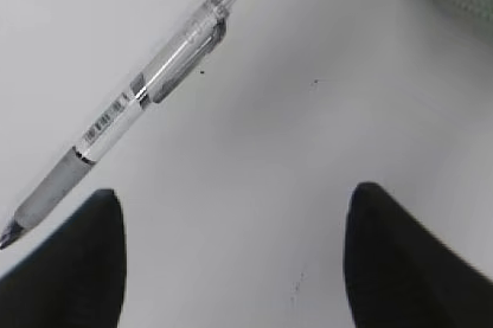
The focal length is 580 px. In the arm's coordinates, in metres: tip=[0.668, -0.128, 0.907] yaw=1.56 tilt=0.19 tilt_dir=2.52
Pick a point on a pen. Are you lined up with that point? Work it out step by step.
Pen: at (204, 30)
Where the gripper would land: (200, 88)
Error right in the image ≈ 0.001 m
Error up in the image ≈ 0.026 m
Image right, in the arm's axes = (cos(yaw), sin(yaw)) = (cos(1.56), sin(1.56)) = (0.011, 1.000)
Image up, in the arm's axes = (-sin(yaw), cos(yaw)) = (-1.000, 0.011)
Move = error right * image right + error up * image up = 0.001 * (0.011, 1.000) + 0.026 * (-1.000, 0.011) = (-0.026, 0.001) m
Target = tip + move = (0.668, -0.128) + (-0.026, 0.001) = (0.642, -0.127) m
Length of the move = sqrt((-0.026)^2 + 0.001^2) = 0.026 m
Lined up (within 0.02 m)? 0.026 >= 0.02, so no
